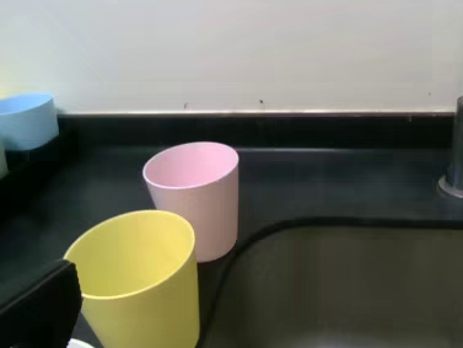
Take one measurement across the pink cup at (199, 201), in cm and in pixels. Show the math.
Actual size ≈ 6.5 cm
Edges: (154, 201), (237, 201)
Size in pixels = 237 - 154 = 83 px
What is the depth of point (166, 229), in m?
0.27
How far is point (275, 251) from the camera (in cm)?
36.8
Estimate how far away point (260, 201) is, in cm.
41.1
